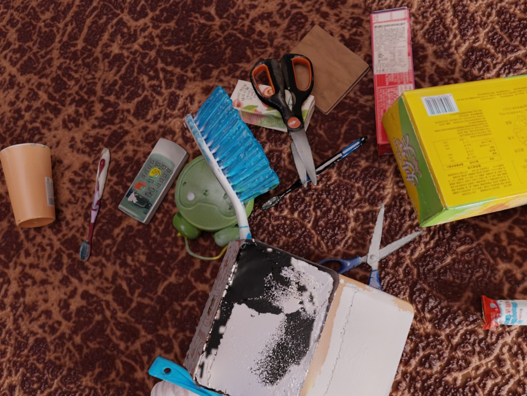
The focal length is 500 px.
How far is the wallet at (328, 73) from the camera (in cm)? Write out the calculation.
Edges: (296, 44), (348, 92)
Real span across the line of sight: about 10.9 cm
Span in the image = sqrt((348 - 296)^2 + (92 - 44)^2) = 71 px
Depth = focal length * real span / span in the image = 500 * 10.9 / 71 = 76.8 cm
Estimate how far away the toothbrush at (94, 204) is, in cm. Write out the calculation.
Edges: (107, 148), (82, 261)
Real span across the line of sight: about 18.5 cm
Span in the image = sqrt((107 - 82)^2 + (261 - 148)^2) = 116 px
Depth = focal length * real span / span in the image = 500 * 18.5 / 116 = 79.7 cm
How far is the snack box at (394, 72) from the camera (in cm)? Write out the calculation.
Edges: (383, 10), (391, 154)
Real span across the line of sight: about 20.8 cm
Span in the image = sqrt((391 - 383)^2 + (154 - 10)^2) = 144 px
Depth = focal length * real span / span in the image = 500 * 20.8 / 144 = 72.2 cm
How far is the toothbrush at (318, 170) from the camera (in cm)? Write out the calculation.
Edges: (261, 209), (367, 137)
Real span across the line of sight: about 18.8 cm
Span in the image = sqrt((367 - 261)^2 + (209 - 137)^2) = 128 px
Depth = focal length * real span / span in the image = 500 * 18.8 / 128 = 73.4 cm
